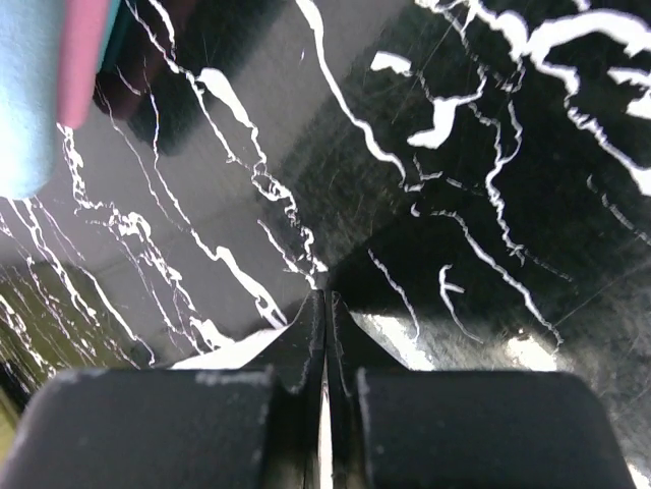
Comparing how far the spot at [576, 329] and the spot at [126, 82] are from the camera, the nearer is the spot at [576, 329].
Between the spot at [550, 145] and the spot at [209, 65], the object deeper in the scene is the spot at [209, 65].
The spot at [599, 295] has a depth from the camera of 100 mm.
